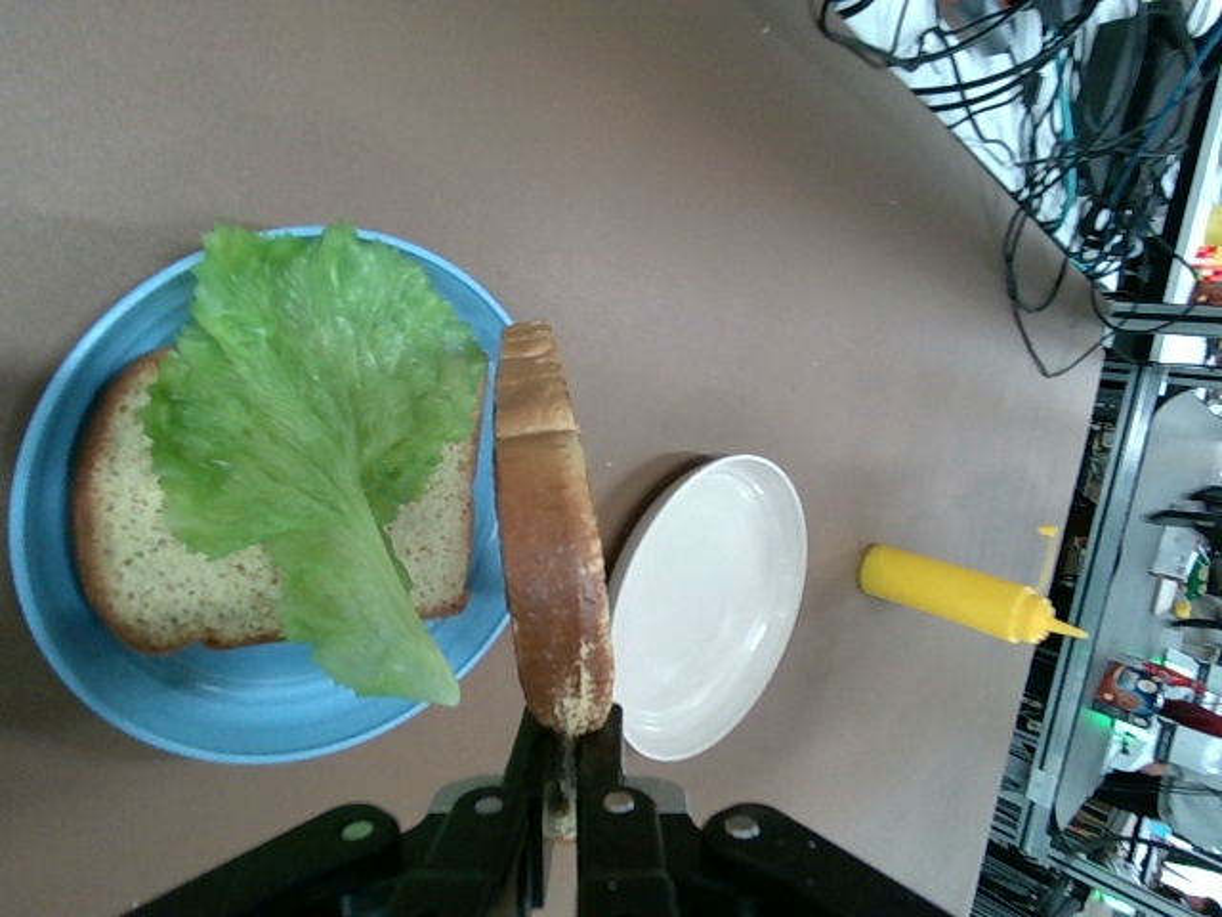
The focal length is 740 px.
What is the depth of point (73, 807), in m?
0.258
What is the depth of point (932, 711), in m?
0.948
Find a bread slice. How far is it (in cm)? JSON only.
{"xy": [134, 554], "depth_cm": 23.5}
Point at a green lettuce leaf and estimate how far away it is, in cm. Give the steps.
Position in the image: (327, 461)
Endpoints: (294, 641), (329, 227)
Apparent size = sqrt((329 - 294)**2 + (641 - 227)**2) = 415 px
Real size ~ 14.0 cm
Distance from the camera = focal length * real size / apparent size = 740 * 14.0 / 415 = 25.0 cm
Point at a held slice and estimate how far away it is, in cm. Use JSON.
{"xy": [556, 575], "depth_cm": 12.6}
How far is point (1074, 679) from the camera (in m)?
1.946
